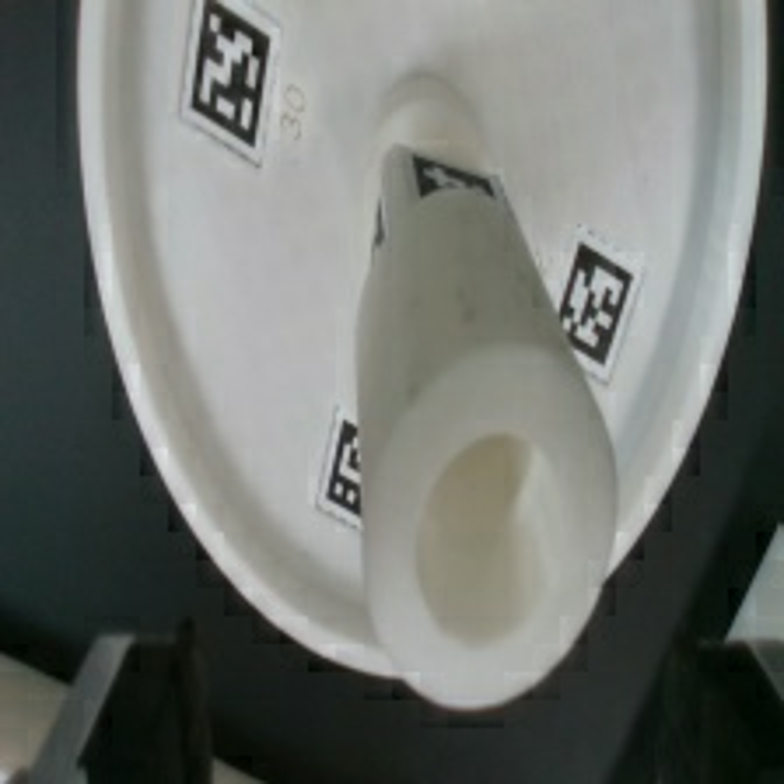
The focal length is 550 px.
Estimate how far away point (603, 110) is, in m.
0.175
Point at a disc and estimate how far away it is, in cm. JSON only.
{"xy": [211, 316], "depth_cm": 18.9}
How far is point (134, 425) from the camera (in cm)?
20.6
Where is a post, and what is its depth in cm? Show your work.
Location: (474, 386)
Endpoints: (362, 428), (600, 419)
Apparent size = sqrt((600 - 362)^2 + (428 - 419)^2) = 238 px
Physical size: about 3.9 cm
Depth = focal length * physical size / apparent size = 550 * 3.9 / 238 = 9.0 cm
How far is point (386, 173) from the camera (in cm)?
13.4
